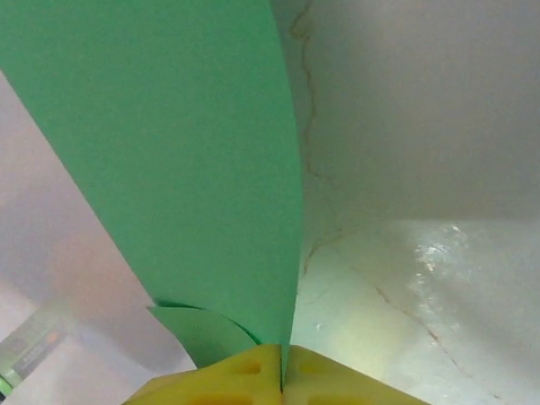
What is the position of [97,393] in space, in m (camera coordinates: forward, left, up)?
(0.312, 0.122, -0.135)

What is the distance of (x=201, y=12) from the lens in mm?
79

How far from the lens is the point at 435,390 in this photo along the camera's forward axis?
116 millimetres

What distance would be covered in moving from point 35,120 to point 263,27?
0.280 feet

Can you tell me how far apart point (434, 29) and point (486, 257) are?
0.143ft

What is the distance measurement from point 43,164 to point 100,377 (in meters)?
0.187

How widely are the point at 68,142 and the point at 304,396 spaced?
3.86 inches

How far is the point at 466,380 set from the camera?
107 mm

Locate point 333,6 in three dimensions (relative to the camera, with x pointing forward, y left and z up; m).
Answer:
(0.068, -0.010, 0.030)

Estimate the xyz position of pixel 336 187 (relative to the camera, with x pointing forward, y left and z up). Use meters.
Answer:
(0.090, -0.014, 0.003)

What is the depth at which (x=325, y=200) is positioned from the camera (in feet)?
0.307

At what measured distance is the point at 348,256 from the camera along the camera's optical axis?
3.96 inches

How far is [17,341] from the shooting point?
13.19 inches

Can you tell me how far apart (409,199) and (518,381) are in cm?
5.4

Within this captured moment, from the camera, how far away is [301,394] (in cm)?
7.0

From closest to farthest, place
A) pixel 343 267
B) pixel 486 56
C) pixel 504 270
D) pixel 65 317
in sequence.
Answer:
1. pixel 486 56
2. pixel 504 270
3. pixel 343 267
4. pixel 65 317

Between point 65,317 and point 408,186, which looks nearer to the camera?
point 408,186

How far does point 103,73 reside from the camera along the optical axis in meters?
0.102

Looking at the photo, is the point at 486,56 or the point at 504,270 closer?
the point at 486,56

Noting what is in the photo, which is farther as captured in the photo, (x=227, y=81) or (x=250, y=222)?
(x=250, y=222)

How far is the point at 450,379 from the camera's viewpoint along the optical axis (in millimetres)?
110

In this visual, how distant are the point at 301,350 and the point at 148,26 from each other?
2.75 inches

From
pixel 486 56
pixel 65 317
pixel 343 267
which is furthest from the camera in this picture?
pixel 65 317
